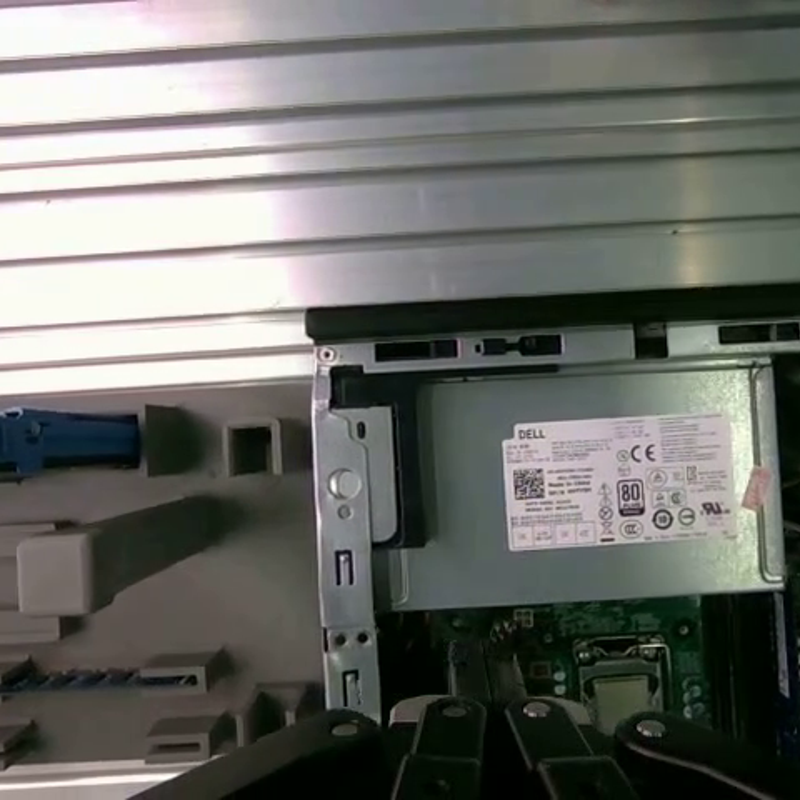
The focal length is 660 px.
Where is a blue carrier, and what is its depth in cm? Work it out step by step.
Position in the image: (35, 440)
Edges: (41, 410), (46, 468)
Apparent size = √((46 − 41)² + (468 − 410)²) = 58 px
Real size ≈ 2.3 cm
Distance = focal length × real size ÷ apparent size = 660 × 2.3 ÷ 58 = 26.2 cm
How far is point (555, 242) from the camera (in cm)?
38.3
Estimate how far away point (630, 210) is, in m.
0.383
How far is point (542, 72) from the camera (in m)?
0.384
